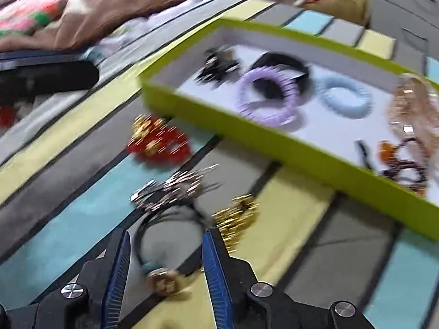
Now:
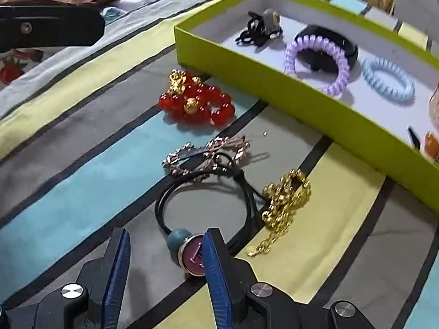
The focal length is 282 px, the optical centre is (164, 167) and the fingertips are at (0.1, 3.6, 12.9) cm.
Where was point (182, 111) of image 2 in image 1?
[144, 154]
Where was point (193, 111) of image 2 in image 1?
[152, 154]
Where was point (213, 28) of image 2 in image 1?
[176, 69]
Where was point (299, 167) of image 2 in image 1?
[248, 192]
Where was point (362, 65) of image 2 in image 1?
[318, 84]
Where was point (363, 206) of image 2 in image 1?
[310, 220]
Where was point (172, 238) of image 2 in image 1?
[144, 265]
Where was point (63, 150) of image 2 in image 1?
[51, 193]
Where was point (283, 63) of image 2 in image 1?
[238, 96]
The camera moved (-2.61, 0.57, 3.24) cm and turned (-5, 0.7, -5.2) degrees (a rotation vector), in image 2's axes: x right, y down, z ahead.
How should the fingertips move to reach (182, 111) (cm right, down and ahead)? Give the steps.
In image 1: (144, 154)
Lens distortion: small
Corrected for the turn = (144, 154) rotated by (5, -0.7, 5.2) degrees = (143, 127)
Shift in x = 143 - 182 = -39 px
Pixels from centre = 143 - 164 = -21 px
Depth = (focal length * move right - pixels from centre * move ahead) / shift = (282 * (-2.61) - (-21) * 3.24) / (-39) = (-736.02 - (-68.04)) / (-39) = -667.98 / (-39) = 17.1 cm
Right of the camera = (x - centre x) * depth / focal length = (182 - 164) * 17.1 / 282 = 1.1 cm
Down from the camera = (y - centre y) * depth / focal length = (111 - 167) * 17.1 / 282 = -3.4 cm
Offset = (right, down, depth) - fingertips = (1.1, -3.4, 17.1) - (0.1, 3.6, 12.9) = (1.0, -7.0, 4.2) cm
If I closed now, would that point be between the fingertips? no
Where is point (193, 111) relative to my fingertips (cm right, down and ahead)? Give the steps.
In image 1: (152, 154)
Lens distortion: small
Corrected for the turn = (152, 154) rotated by (5, -0.7, 5.2) degrees = (151, 128)
Shift in x = 151 - 193 = -42 px
Pixels from centre = 151 - 164 = -13 px
Depth = (focal length * move right - pixels from centre * move ahead) / shift = (282 * (-2.61) - (-13) * 3.24) / (-42) = (-736.02 - (-42.12)) / (-42) = -693.9 / (-42) = 16.5 cm
Right of the camera: about 1.8 cm
Down from the camera: about -3.4 cm
Offset = (right, down, depth) - fingertips = (1.8, -3.4, 16.5) - (0.1, 3.6, 12.9) = (1.7, -7.0, 3.6) cm
If I closed now, would that point be between the fingertips? no
